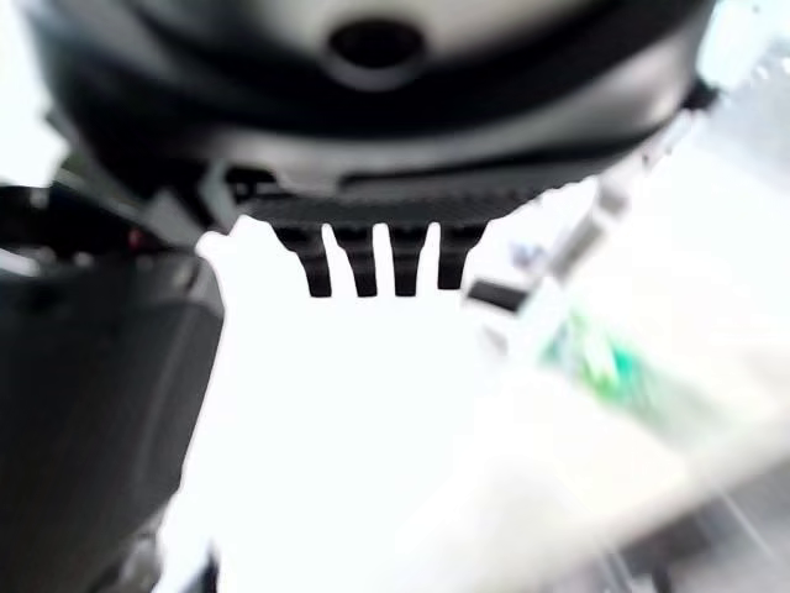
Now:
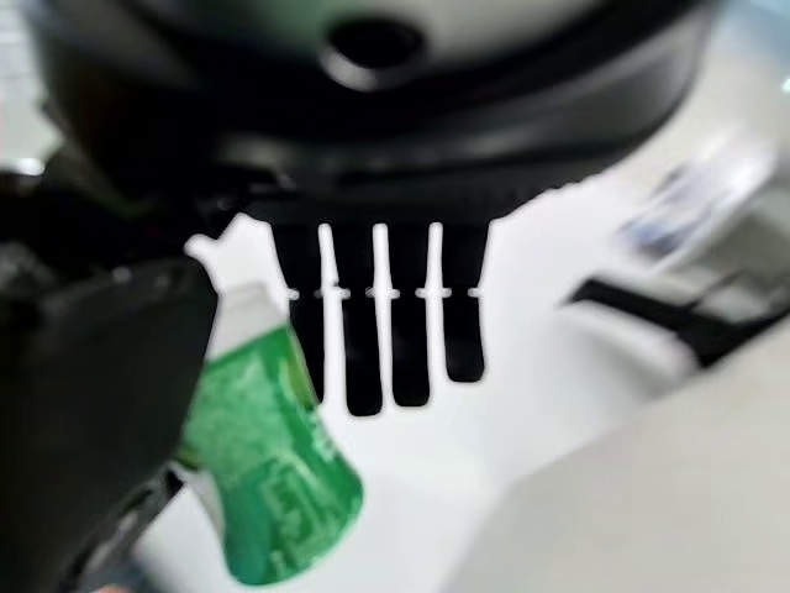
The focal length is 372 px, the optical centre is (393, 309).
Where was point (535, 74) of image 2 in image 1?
on the gripper
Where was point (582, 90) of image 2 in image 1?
on the gripper
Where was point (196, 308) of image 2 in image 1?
on the gripper
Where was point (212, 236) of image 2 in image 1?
on the gripper
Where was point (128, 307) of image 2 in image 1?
on the gripper
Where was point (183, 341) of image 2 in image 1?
on the gripper
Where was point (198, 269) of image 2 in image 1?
on the gripper
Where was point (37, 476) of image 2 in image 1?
on the gripper
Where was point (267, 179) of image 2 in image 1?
on the gripper
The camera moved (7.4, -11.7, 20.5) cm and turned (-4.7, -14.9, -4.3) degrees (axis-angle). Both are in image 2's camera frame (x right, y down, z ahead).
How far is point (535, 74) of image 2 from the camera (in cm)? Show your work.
Same point in image 1: it moves with the camera, so can't triangulate
Depth: about 4.8 cm
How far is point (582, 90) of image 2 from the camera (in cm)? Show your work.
Same point in image 1: it moves with the camera, so can't triangulate
Depth: about 4.9 cm
